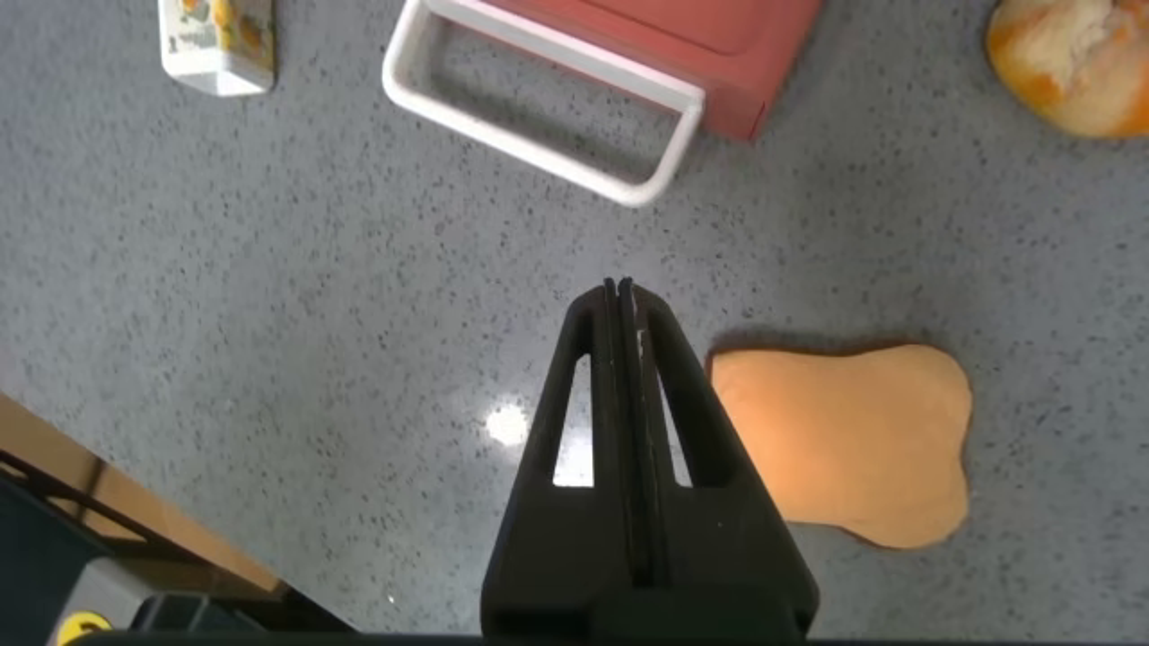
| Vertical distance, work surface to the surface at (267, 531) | 0.0 centimeters. |
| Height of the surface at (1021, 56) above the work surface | 2.1 centimeters. |
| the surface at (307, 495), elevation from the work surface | 0.0 centimeters. |
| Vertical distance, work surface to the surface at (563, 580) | 24.2 centimeters. |
